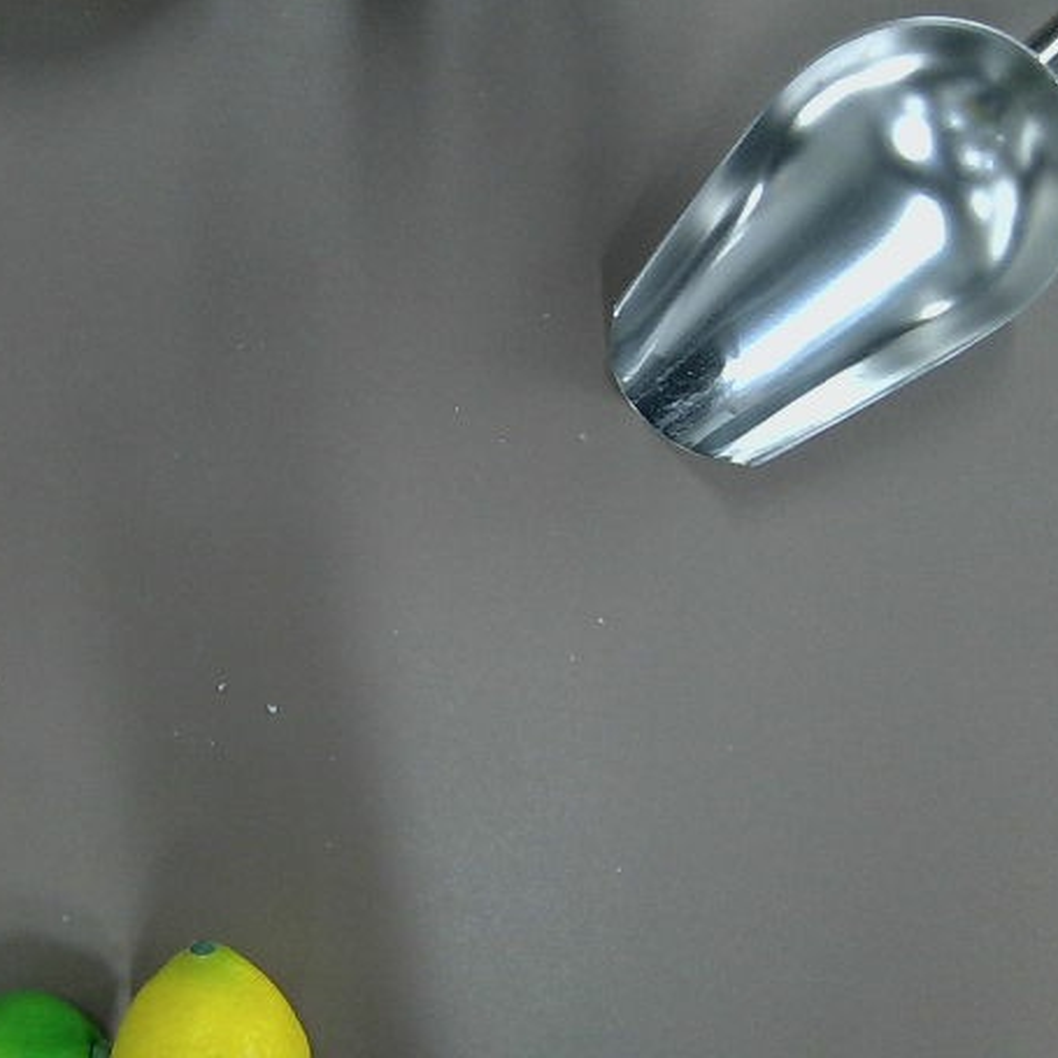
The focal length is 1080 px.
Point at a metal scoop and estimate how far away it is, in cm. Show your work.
Location: (898, 203)
Edges: (807, 69), (971, 342)
Apparent span = sqrt((971 - 807)**2 + (342 - 69)**2) = 318 px
Actual span ~ 9.8 cm
Depth = focal length * actual span / apparent span = 1080 * 9.8 / 318 = 33.3 cm
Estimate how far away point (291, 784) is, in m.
0.377
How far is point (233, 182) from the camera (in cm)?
36.8
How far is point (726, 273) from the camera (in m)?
0.337
